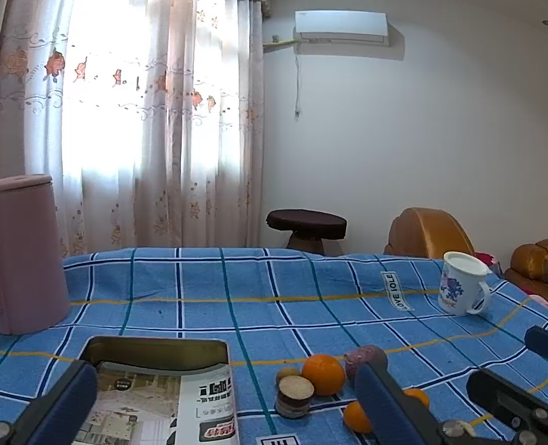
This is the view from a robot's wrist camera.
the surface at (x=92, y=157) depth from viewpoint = 112.0 cm
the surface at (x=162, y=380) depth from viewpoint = 27.8 cm
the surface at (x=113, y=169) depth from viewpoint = 121.9 cm
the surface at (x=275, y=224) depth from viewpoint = 228.0 cm
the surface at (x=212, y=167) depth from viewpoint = 204.5 cm
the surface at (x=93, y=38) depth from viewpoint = 97.5 cm
